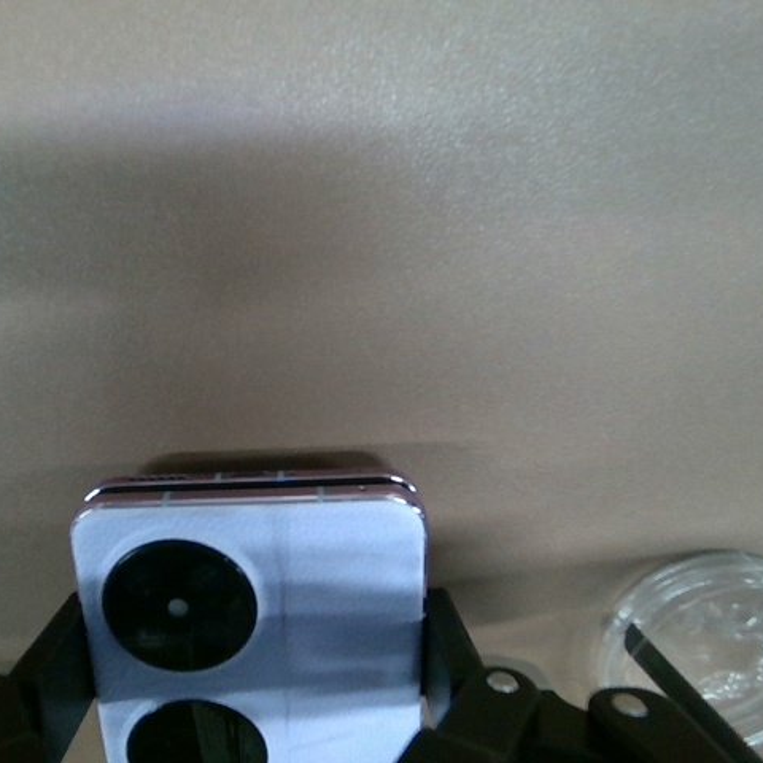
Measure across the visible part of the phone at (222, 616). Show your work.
True size ~ 7.1 cm
Opposite edges: (85, 616), (422, 616)
Apparent size = 422 - 85 = 337 px
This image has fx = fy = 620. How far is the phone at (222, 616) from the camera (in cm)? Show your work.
Distance from the camera = focal length * true size / apparent size = 620 * 7.1 / 337 = 13.1 cm
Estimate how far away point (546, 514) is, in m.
0.149
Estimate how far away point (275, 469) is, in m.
0.144
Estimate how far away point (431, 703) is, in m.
0.133
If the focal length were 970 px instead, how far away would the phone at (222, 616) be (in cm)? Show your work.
Distance from the camera = focal length * true size / apparent size = 970 * 7.1 / 337 = 20.4 cm
